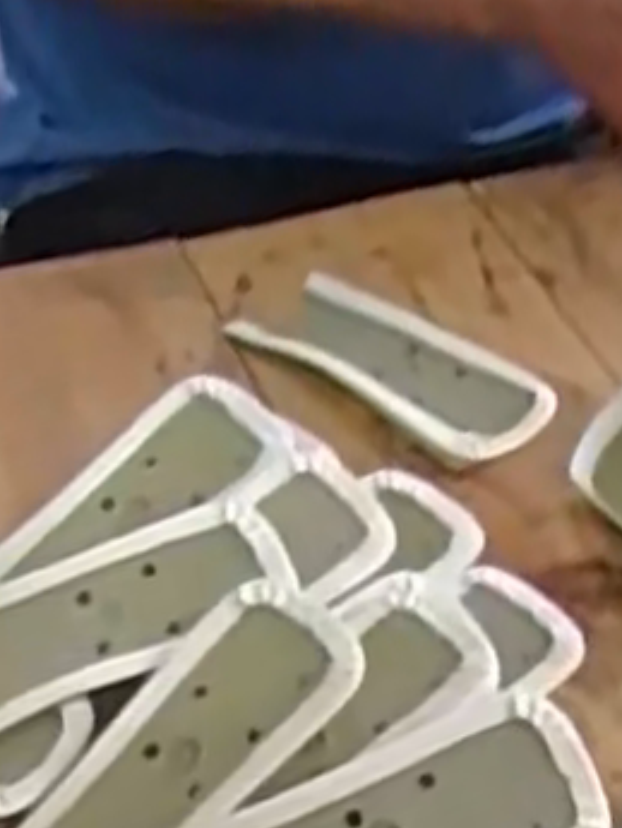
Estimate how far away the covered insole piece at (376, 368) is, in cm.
57.9
